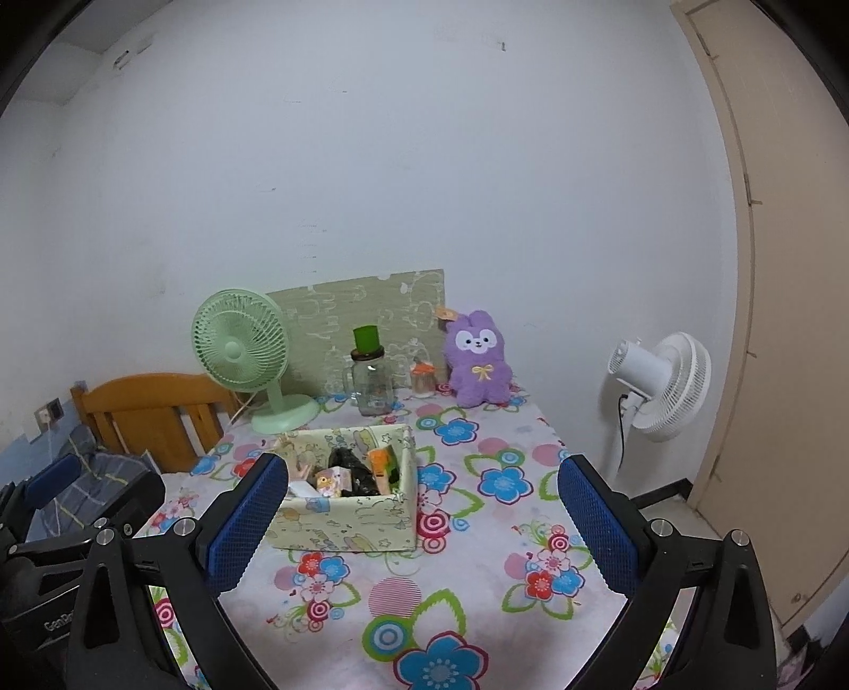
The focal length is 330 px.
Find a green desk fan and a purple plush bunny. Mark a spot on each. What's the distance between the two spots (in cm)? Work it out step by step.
Green desk fan: at (240, 336), depth ~ 53.6 cm
Purple plush bunny: at (482, 377), depth ~ 66.9 cm
Difference in the image plane ~ 46.5 cm
Depth difference = 66.9 - 53.6 = 13.3 cm
Total distance = sqrt(difference in the image plane**2 + depth difference**2) = sqrt(46.5**2 + 13.3**2) = 48.4 cm
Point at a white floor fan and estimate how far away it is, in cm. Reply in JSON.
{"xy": [667, 379], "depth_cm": 62.4}
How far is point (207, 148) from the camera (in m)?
0.583
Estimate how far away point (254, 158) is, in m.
0.613
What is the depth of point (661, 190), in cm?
66.4
